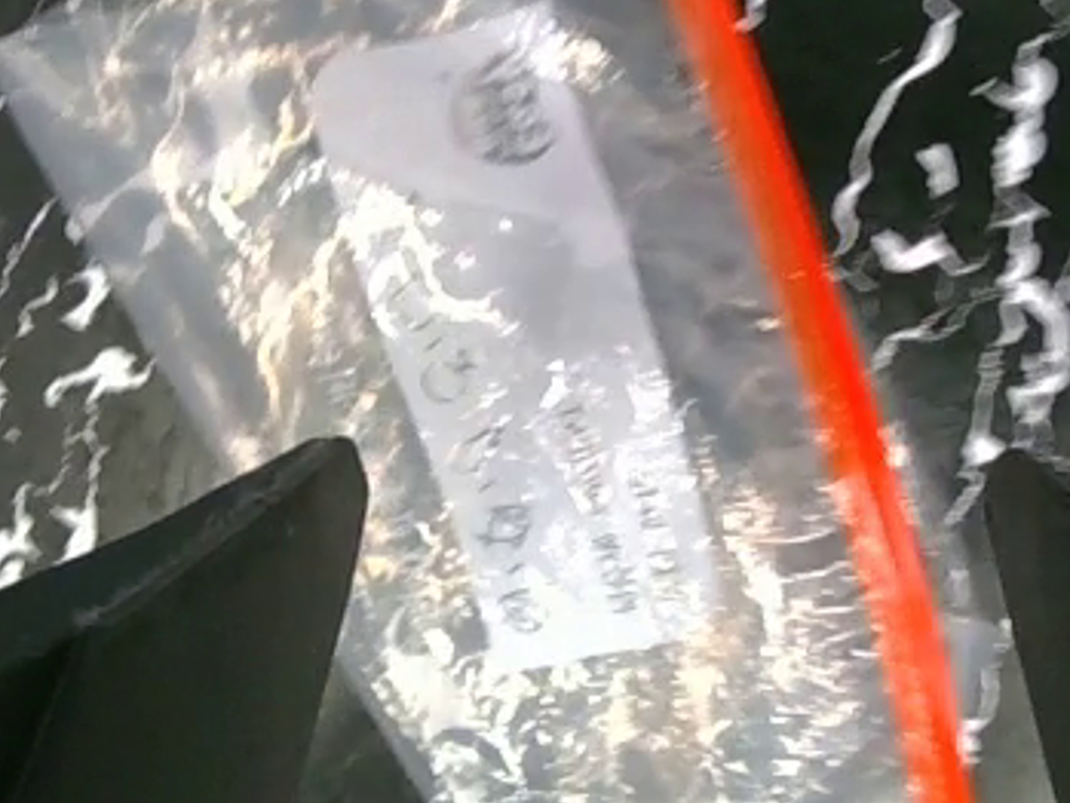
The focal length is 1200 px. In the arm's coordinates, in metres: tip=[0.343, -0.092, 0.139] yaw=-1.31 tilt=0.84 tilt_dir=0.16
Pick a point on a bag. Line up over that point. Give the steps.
Bag: at (430, 191)
Spot straight below the gripper: (627, 402)
Offset right in the picture ≈ -0.039 m
Offset up in the picture ≈ 0.043 m
Picture right, in the arm's axes = (cos(yaw), sin(yaw)) = (cos(-1.31), sin(-1.31)) = (0.258, -0.966)
Picture up, in the arm's axes = (-sin(yaw), cos(yaw)) = (0.966, 0.258)
Move = offset right × picture right + offset up × picture up = -0.039 × (0.258, -0.966) + 0.043 × (0.966, 0.258) = (0.031, 0.049) m
New position = tip + move = (0.343, -0.092) + (0.031, 0.049) = (0.374, -0.043) m
Length of the move = √(0.031² + 0.049²) = 0.058 m
Lined up to begin with (within 0.02 m)? 0.058 ≥ 0.02, so no
